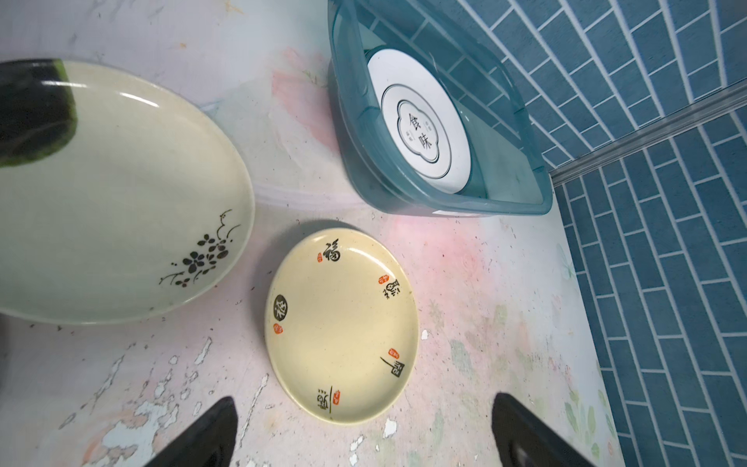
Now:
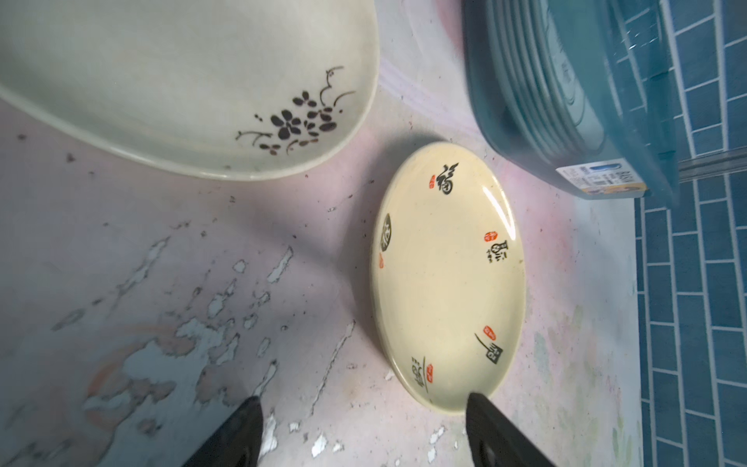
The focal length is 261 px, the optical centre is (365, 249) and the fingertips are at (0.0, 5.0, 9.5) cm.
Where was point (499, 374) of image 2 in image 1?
[400, 385]
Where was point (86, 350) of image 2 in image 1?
[79, 436]
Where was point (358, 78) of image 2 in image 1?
[241, 215]
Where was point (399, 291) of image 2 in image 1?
[301, 344]
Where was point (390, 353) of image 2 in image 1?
[291, 391]
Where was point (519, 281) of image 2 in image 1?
[412, 307]
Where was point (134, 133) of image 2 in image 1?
[94, 308]
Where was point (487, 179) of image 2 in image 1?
[367, 241]
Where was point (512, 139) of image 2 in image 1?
[393, 200]
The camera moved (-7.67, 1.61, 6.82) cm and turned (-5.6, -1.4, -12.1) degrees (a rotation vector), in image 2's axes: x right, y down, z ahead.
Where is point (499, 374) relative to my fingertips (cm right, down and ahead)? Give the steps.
Same point in image 1: (400, 385)
Lens distortion: small
Corrected for the turn = (400, 385) rotated by (5.6, 1.4, 12.1) degrees = (379, 359)
Shift in x = 379 - 499 = -120 px
Pixels from centre = 379 - 365 = 14 px
Depth = (focal length * move right - pixels from centre * move ahead) / shift = (261 * (-7.67) - 14 * 6.82) / (-120) = (-2001.87 - 95.48) / (-120) = -2097.35 / (-120) = 17.5 cm
Right of the camera ~ 9.0 cm
Down from the camera ~ 7.8 cm
Offset = (right, down, depth) - fingertips = (9.0, 7.8, 17.5) - (0.0, 5.0, 9.5) = (9.0, 2.8, 8.0) cm
Is that point where the fingertips would close? no
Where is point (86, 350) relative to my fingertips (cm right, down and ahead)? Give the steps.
Same point in image 1: (79, 436)
Lens distortion: small, but non-square pixels can throw off triangulation
Depth by eye ~ 7.8 cm
Right of the camera ~ -8.4 cm
Down from the camera ~ 2.8 cm
Offset = (right, down, depth) - fingertips = (-8.4, 2.8, 7.8) - (0.0, 5.0, 9.5) = (-8.4, -2.2, -1.7) cm
Is that point where the fingertips would close? no
